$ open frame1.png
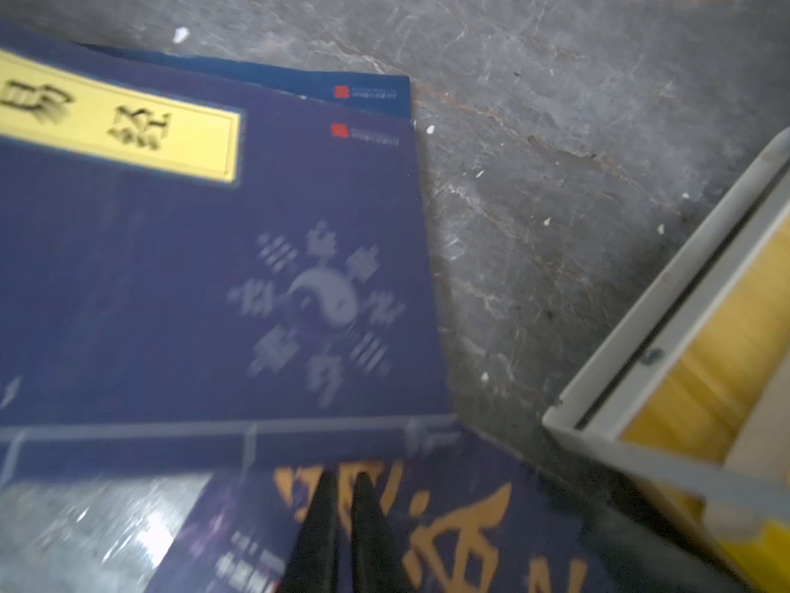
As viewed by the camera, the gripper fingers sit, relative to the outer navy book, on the right.
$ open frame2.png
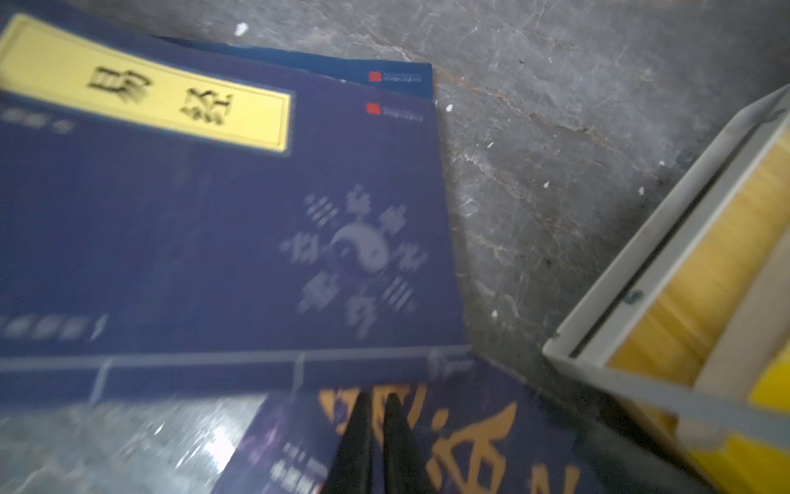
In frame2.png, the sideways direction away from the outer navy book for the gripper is right.
